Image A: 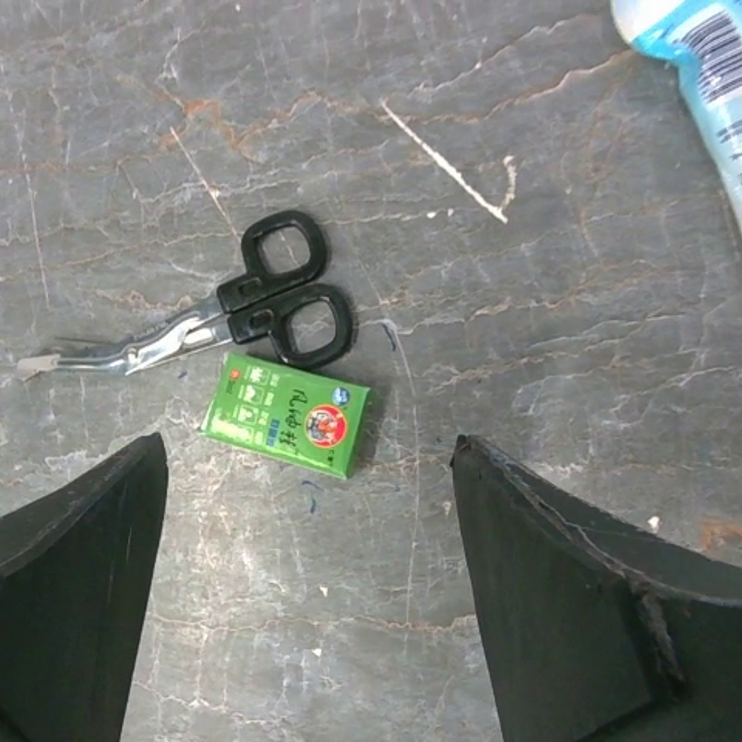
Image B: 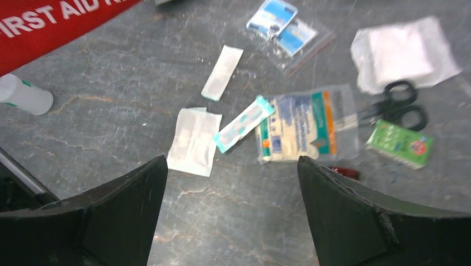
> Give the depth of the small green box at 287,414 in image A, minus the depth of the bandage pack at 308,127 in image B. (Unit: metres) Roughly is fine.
-0.05 m
